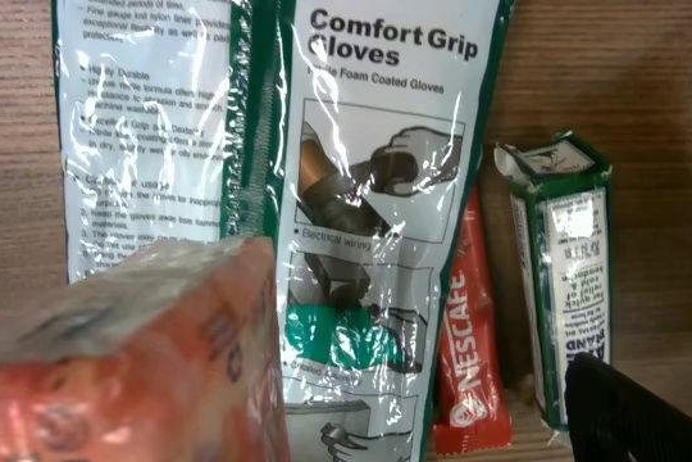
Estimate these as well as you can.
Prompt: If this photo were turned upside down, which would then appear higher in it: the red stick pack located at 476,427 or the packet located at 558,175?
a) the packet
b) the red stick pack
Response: b

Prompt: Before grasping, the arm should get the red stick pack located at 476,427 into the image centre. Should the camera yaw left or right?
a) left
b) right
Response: b

